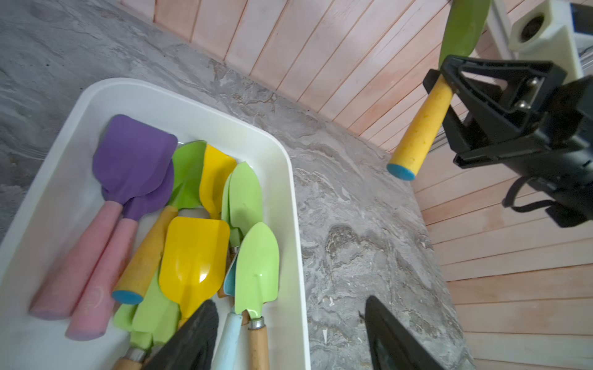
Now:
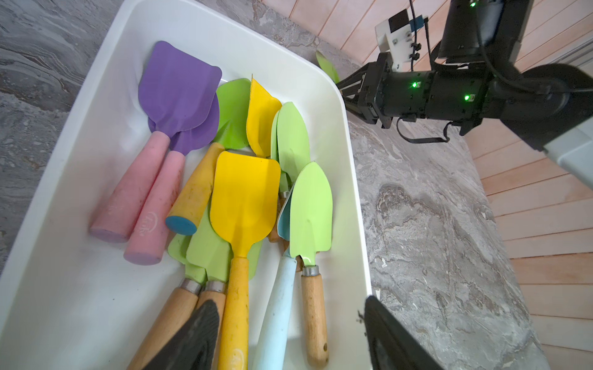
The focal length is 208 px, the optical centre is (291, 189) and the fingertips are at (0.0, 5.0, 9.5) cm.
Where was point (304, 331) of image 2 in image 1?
out of view
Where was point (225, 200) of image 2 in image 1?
[175, 264]
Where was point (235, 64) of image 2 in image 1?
[191, 129]
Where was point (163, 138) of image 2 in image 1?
[115, 207]
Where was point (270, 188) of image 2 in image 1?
[219, 247]
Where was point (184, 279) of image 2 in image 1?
[129, 348]
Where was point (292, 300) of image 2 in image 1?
[235, 356]
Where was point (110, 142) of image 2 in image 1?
[60, 218]
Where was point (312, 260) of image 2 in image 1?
[258, 312]
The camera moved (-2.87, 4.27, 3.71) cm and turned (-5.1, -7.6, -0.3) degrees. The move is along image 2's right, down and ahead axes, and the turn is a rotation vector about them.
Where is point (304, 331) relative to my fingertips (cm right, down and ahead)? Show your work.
Match in image 1: out of view, so can't triangulate
Depth ≈ 21.4 cm
Right of the camera ≈ 1.4 cm
Down from the camera ≈ 13.7 cm
Offset = (right, down, depth) − fingertips = (1.4, 13.7, 21.4) − (0.0, 5.0, 9.5) = (1.4, 8.7, 11.9) cm
Would the fingertips close on that exact spot? no
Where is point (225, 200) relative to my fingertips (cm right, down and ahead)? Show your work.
Match in image 1: (175, 264)
Lens distortion: small, but non-square pixels can throw off triangulation
Depth ≈ 20.5 cm
Right of the camera = (x − centre x) × depth / focal length = (225 − 291) × 20.5 / 208 = -6.5 cm
Down from the camera = (y − centre y) × depth / focal length = (200 − 189) × 20.5 / 208 = 1.1 cm
Offset = (right, down, depth) − fingertips = (-6.5, 1.1, 20.5) − (0.0, 5.0, 9.5) = (-6.5, -3.9, 11.0) cm
Would the fingertips close on that exact spot? no
